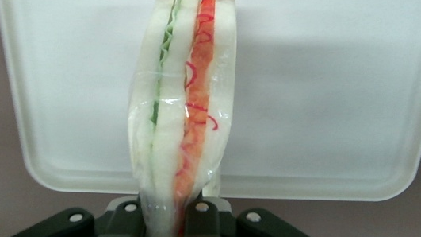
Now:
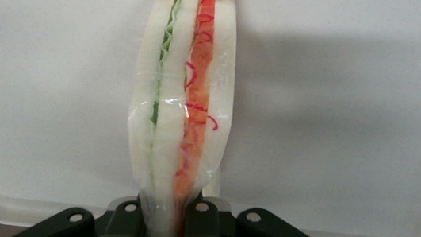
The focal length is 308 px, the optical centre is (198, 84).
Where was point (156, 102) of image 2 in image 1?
moved
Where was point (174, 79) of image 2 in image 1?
moved
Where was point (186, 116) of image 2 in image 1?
moved
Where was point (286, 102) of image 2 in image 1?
[289, 74]
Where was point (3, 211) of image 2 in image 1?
[60, 181]
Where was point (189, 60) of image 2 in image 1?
moved
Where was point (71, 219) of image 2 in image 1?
on the gripper
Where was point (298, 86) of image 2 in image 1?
[297, 61]
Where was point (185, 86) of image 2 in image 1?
moved
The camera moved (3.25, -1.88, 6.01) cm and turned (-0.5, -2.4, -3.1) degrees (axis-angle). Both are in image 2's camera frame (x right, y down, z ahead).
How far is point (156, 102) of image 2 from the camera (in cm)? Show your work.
Same point in image 1: it moved, so can't triangulate
Estimated depth ~ 14.1 cm
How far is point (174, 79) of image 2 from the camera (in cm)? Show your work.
Same point in image 1: it moved, so can't triangulate
Estimated depth ~ 14.7 cm
